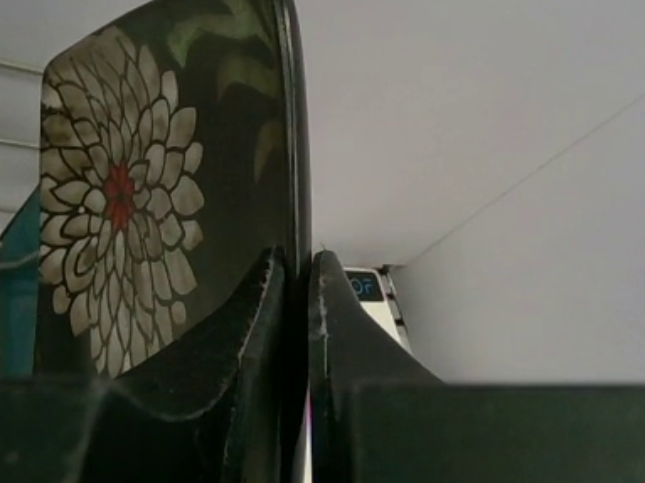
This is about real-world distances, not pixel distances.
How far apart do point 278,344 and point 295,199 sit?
2.47 inches

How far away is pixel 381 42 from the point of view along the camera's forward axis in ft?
1.326

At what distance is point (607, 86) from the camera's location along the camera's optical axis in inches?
20.17

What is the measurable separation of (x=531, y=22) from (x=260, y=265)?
36.0cm

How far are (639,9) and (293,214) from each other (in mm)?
393

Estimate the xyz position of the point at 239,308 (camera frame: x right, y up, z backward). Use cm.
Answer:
(-1.3, -1.0, -10.5)

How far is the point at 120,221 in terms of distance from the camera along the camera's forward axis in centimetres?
21.9

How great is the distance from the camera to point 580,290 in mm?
574

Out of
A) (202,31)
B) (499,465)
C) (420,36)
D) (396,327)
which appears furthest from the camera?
(396,327)

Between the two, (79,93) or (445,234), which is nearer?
(79,93)

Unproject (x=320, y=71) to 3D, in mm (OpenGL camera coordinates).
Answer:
(-1, 109, -415)

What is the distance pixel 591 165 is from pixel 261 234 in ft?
1.585

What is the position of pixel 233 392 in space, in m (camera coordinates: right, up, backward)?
(-0.009, -0.016, -0.071)

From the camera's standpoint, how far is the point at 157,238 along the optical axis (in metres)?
0.202

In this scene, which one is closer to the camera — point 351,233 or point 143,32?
point 143,32

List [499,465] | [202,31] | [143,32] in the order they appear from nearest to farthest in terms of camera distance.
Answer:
[499,465] < [202,31] < [143,32]

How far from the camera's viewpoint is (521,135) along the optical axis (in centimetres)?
54.6

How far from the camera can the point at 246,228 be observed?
16.7 cm

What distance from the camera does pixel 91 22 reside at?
0.333 m

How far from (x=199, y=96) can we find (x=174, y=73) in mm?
15

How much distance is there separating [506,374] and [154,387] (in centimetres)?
59.7

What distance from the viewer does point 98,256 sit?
22.9 centimetres

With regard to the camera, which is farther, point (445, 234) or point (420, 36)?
point (445, 234)
